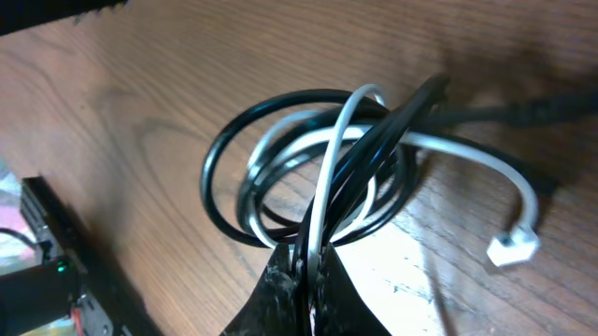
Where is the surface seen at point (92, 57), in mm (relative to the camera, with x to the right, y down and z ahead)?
(-222, -119, 326)

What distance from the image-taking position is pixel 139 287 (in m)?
0.300

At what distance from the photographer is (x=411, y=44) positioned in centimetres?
14.3

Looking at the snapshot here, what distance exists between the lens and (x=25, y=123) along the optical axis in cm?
46.0

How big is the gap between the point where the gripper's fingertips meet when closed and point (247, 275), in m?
0.131

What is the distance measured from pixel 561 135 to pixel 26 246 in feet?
1.774

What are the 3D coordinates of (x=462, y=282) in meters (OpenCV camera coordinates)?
(0.075, 0.053, 0.137)

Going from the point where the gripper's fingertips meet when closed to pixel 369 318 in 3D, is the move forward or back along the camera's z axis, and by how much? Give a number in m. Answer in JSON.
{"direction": "back", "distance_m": 0.038}

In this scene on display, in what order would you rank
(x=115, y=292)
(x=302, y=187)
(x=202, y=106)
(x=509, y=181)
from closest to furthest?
(x=509, y=181)
(x=302, y=187)
(x=202, y=106)
(x=115, y=292)

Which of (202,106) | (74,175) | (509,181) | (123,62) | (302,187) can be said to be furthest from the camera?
(74,175)

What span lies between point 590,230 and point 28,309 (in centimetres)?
43.1

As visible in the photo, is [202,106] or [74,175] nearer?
[202,106]

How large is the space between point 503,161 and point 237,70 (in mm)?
162

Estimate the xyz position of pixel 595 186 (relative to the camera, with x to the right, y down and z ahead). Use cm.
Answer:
(11.0, 0.7, 11.0)

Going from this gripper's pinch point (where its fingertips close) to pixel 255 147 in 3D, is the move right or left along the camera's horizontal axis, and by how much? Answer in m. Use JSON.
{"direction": "left", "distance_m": 0.027}

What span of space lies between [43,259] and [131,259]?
15.0cm

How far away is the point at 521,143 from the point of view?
0.399ft

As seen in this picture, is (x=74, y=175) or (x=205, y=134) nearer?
(x=205, y=134)

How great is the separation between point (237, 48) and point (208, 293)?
0.613 ft

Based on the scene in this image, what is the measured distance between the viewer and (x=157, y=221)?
10.77 inches

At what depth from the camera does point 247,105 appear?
0.668ft

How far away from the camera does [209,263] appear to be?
23.6 cm

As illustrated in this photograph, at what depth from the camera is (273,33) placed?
18.8 centimetres

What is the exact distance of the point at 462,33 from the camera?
0.131m

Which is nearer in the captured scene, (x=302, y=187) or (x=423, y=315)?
(x=423, y=315)

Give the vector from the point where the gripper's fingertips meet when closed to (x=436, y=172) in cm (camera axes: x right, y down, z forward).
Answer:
(6.5, -3.2, 4.5)

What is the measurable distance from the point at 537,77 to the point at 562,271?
2.99 inches
